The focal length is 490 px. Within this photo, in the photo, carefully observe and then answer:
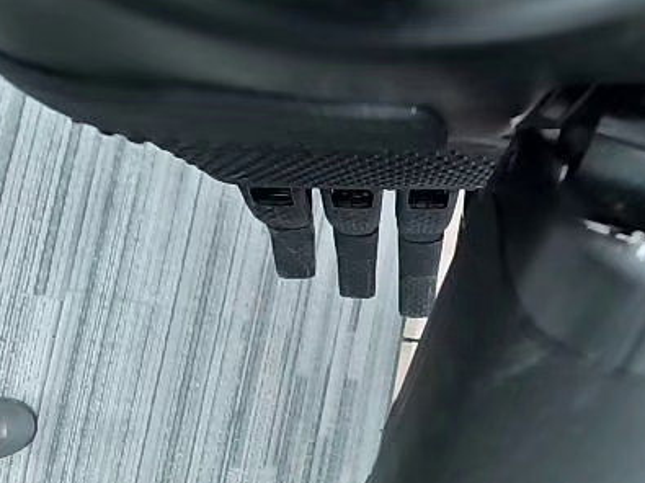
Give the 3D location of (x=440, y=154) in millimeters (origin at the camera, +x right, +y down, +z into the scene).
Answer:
(19, -14, 81)

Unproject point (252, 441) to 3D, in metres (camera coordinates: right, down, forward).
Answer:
(-0.105, 0.304, 0.764)

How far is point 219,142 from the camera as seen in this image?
0.07m

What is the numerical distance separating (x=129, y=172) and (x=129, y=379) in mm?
265

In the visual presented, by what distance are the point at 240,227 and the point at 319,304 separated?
0.18 m

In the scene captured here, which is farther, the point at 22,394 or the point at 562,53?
the point at 22,394

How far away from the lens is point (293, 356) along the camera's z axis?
80.3cm

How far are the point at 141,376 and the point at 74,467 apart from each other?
0.414 ft

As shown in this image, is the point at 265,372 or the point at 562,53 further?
the point at 265,372

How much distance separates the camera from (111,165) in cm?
67.5

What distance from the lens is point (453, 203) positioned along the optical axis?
121mm

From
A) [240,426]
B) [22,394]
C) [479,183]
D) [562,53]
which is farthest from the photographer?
[240,426]

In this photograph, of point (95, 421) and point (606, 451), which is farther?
point (95, 421)

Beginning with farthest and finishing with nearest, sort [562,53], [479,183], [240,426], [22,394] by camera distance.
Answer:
[240,426] → [22,394] → [479,183] → [562,53]

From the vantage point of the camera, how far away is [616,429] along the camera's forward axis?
55 mm

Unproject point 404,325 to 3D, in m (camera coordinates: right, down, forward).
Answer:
(0.147, 0.151, 0.877)

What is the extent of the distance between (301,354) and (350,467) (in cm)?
23.6

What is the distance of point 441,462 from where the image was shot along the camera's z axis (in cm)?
6.5

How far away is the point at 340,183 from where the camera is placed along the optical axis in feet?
0.34

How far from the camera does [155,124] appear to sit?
0.07 meters

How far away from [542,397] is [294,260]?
129 millimetres

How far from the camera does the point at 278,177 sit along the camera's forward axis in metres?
0.10
